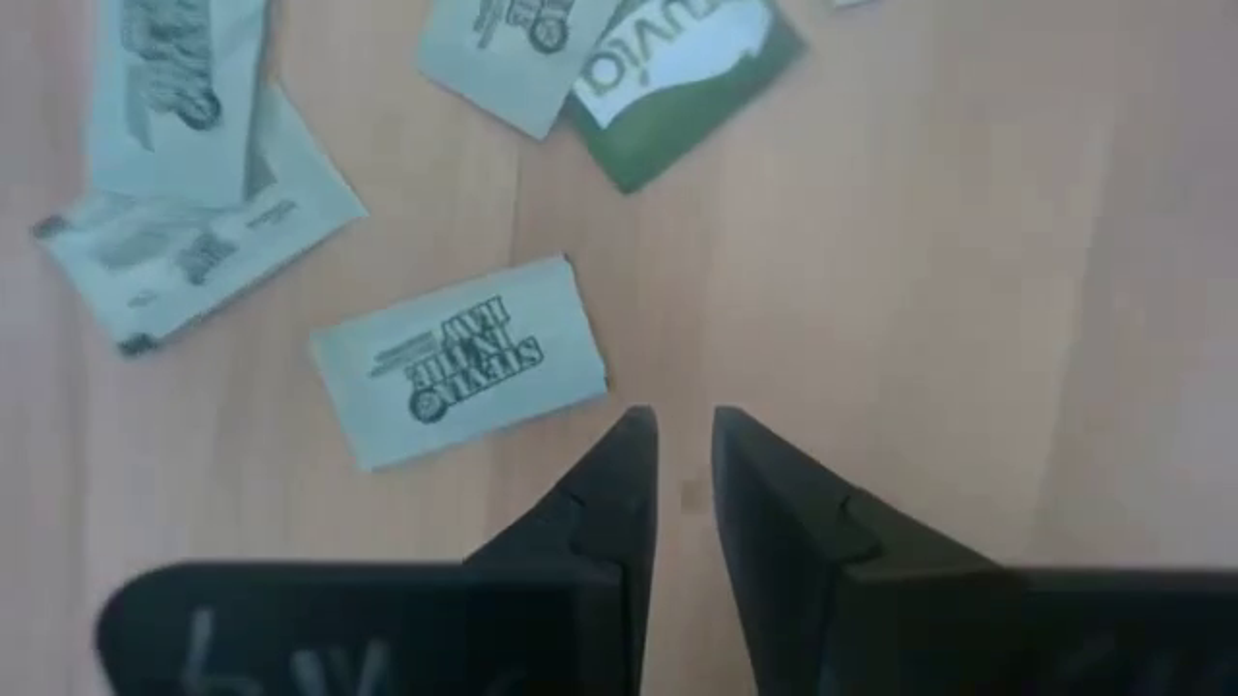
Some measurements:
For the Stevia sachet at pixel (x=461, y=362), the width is 0.03 m.
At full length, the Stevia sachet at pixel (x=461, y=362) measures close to 0.06 m.
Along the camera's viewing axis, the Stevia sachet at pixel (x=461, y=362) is 0.15 m out.
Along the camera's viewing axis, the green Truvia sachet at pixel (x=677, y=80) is 0.14 m out.
